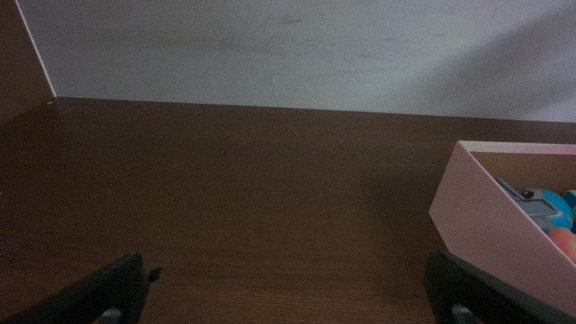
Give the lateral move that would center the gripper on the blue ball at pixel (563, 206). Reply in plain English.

Just about 279 mm right.

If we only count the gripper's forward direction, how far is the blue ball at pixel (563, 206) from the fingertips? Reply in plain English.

Approximately 176 mm.

